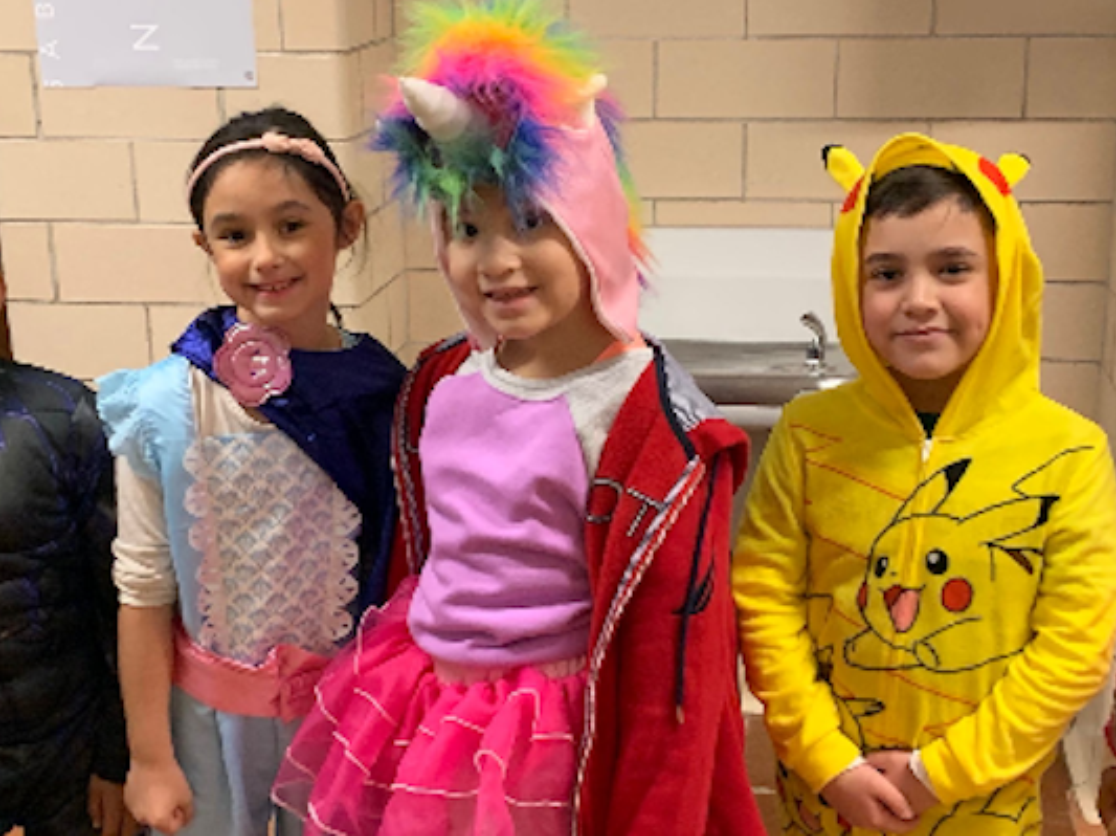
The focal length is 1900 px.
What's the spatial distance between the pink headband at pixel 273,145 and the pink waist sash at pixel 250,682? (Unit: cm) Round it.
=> 48 centimeters.
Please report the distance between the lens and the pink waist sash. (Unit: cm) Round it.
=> 173 centimeters.
